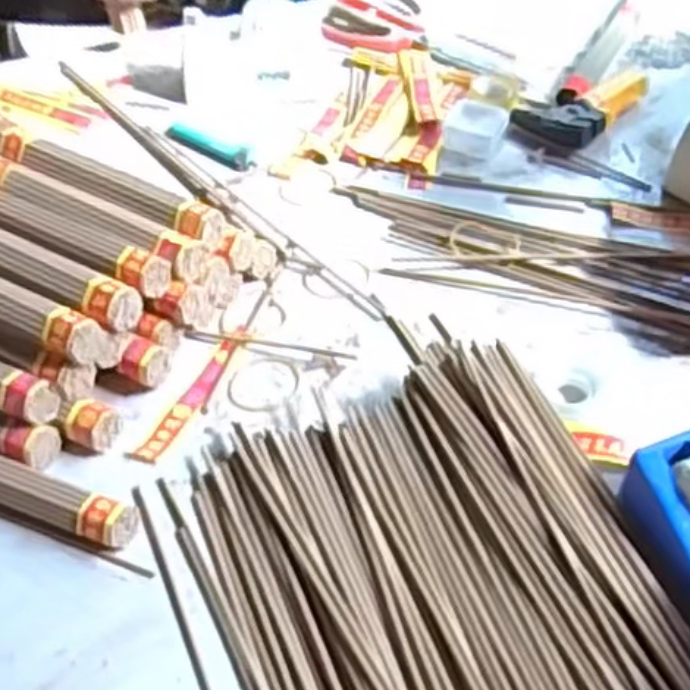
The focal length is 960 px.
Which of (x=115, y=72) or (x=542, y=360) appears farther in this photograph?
(x=115, y=72)

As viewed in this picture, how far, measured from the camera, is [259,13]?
811 mm

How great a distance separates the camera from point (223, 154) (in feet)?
2.54

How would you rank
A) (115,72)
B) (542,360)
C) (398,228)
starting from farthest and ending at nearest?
(115,72)
(398,228)
(542,360)

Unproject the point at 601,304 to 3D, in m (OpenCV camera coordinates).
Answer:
(0.175, -0.027, 0.648)

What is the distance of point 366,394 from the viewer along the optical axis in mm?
603

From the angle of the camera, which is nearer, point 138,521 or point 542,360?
point 138,521

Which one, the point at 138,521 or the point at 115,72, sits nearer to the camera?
the point at 138,521

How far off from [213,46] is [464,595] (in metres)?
0.52

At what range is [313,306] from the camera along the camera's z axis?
0.66 m

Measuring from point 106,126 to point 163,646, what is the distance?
0.46 meters

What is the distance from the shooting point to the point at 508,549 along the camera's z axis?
0.48 metres

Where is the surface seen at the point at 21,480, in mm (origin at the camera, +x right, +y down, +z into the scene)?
(-175, 77, 553)

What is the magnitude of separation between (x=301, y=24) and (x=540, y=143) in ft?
0.70

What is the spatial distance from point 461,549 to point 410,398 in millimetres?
106

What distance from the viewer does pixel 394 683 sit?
1.487 feet

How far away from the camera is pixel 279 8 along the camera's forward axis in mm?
818

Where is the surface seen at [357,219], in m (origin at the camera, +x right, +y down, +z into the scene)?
(0.012, -0.087, 0.718)

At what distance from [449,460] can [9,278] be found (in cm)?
28.0

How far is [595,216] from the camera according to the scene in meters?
0.71

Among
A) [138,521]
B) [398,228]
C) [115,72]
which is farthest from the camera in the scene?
[115,72]

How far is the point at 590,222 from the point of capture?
702 millimetres

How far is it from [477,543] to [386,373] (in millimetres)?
155
